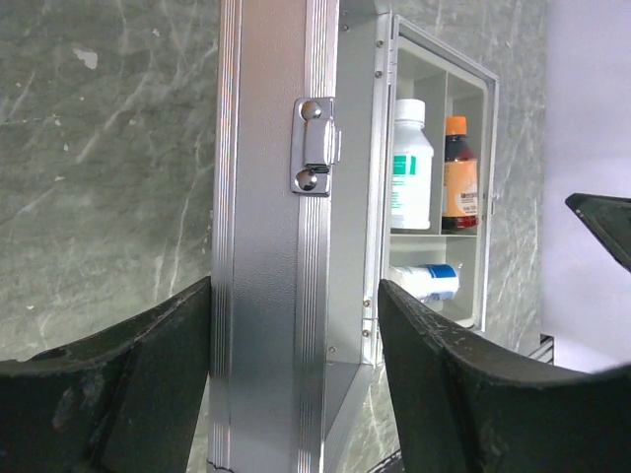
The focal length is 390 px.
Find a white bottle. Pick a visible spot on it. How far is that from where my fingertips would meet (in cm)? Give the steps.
Where the fingertips would meet: pixel (317, 287), depth ~ 14.9 cm
White bottle: pixel (412, 153), depth ~ 28.7 cm
Ahead = object depth - fingertip depth = 28.7 - 14.9 = 13.8 cm
Right of the fingertips ~ 7.2 cm
Down from the fingertips ~ -8.3 cm
Straight-line distance = sqrt(ahead**2 + right**2 + down**2) = sqrt(13.8**2 + 7.2**2 + (-8.3)**2) = 17.6 cm
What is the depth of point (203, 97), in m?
0.30
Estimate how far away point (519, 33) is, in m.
0.65
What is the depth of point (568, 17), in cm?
74.8
